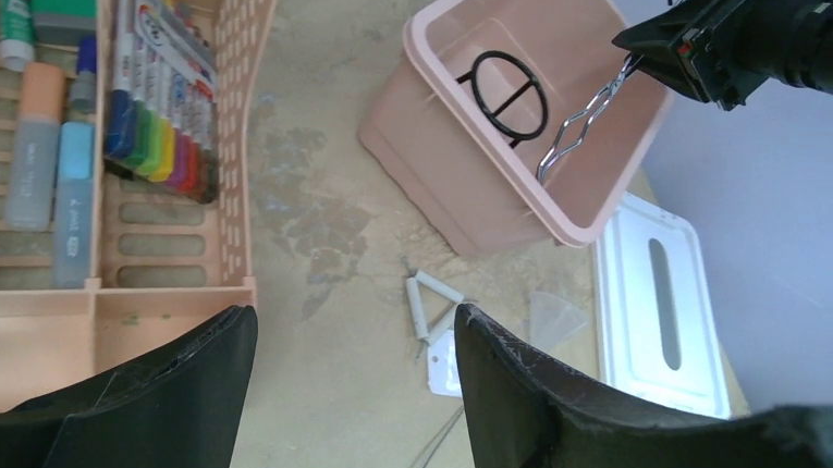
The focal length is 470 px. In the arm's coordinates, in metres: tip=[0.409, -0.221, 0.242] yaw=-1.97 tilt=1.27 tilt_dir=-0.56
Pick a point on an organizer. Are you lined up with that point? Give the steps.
Organizer: pixel (13, 337)
Going straight down, the gripper lands at: (222, 380)
Offset right in the image ≈ -0.122 m
Offset up in the image ≈ 0.014 m
Image right, in the arm's axes = (cos(yaw), sin(yaw)) = (cos(-1.97), sin(-1.97)) = (-0.389, -0.921)
Image up, in the arm's axes = (-sin(yaw), cos(yaw)) = (0.921, -0.389)
Move = offset right × image right + offset up × image up = -0.122 × (-0.389, -0.921) + 0.014 × (0.921, -0.389) = (0.060, 0.107) m
Goal = tip + move = (0.409, -0.221) + (0.060, 0.107) = (0.469, -0.114) m
Length of the move = √(0.060² + 0.107²) = 0.123 m
Lined up (within 0.02 m)? 0.123 ≥ 0.02, so no
